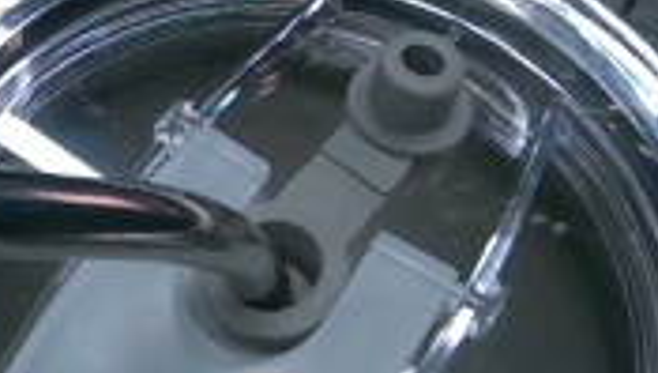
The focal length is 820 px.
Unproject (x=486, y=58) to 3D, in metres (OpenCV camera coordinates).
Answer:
(0.020, -0.017, 0.111)

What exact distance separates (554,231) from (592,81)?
0.73 inches

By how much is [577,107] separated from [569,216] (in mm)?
13

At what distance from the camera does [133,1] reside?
108 millimetres

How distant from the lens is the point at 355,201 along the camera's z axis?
9.5 centimetres

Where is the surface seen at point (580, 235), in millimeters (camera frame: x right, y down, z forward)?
(28, 5, 99)

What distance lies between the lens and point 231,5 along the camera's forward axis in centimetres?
11.4

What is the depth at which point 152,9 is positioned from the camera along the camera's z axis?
0.360ft

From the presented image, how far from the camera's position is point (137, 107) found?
0.11 m

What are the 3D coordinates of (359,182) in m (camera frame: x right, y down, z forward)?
(0.003, -0.001, 0.097)

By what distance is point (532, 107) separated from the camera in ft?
0.35

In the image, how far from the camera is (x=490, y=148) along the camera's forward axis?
10.4cm

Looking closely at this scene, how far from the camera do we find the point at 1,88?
0.311ft

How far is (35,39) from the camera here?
0.10m
